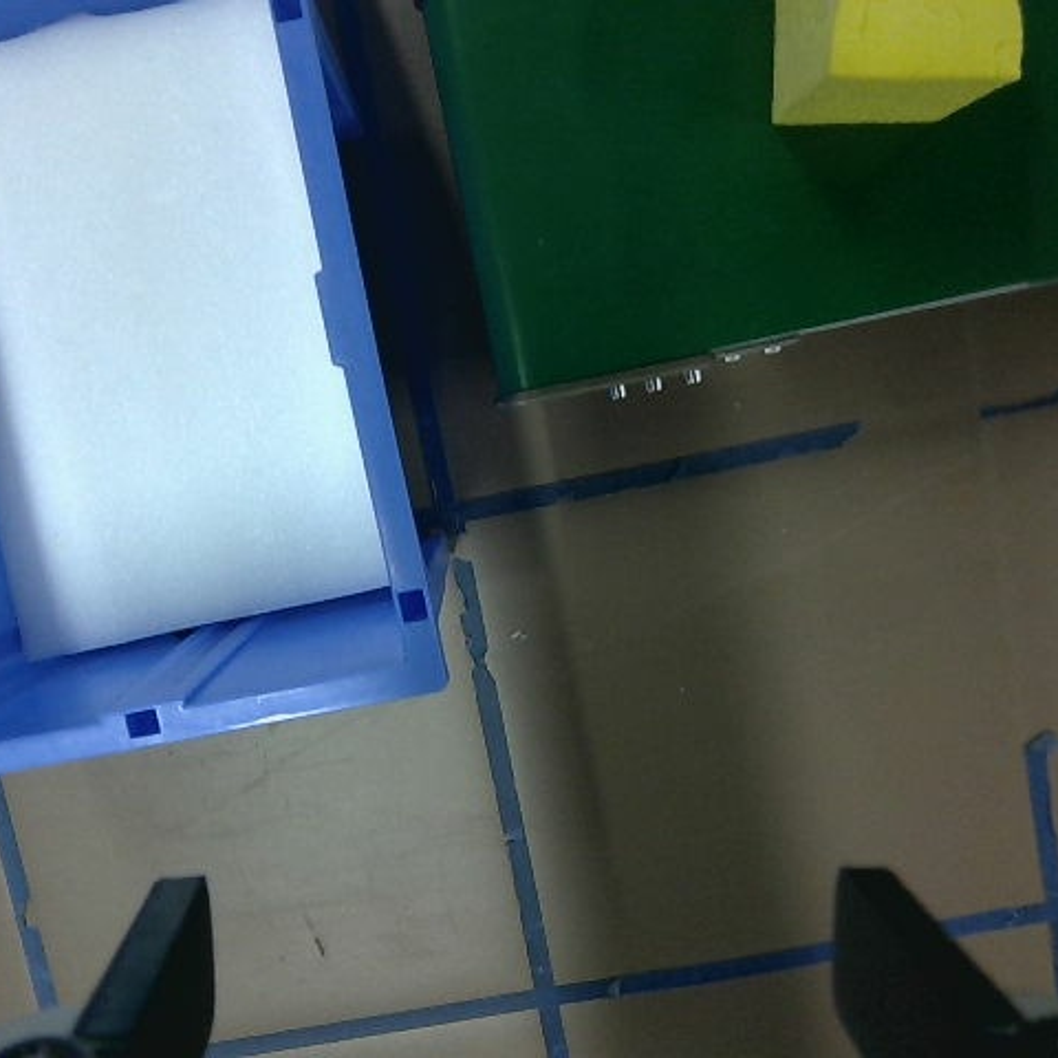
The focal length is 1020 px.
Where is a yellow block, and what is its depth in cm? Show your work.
Pixel: (854, 60)
Endpoints: (774, 62), (1019, 62)
Apparent span = 1019 - 774 = 245 px
Actual span ~ 7.7 cm
Distance = focal length * actual span / apparent span = 1020 * 7.7 / 245 = 32.1 cm
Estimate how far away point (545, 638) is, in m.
0.465
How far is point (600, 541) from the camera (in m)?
0.458
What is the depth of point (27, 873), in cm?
49.4
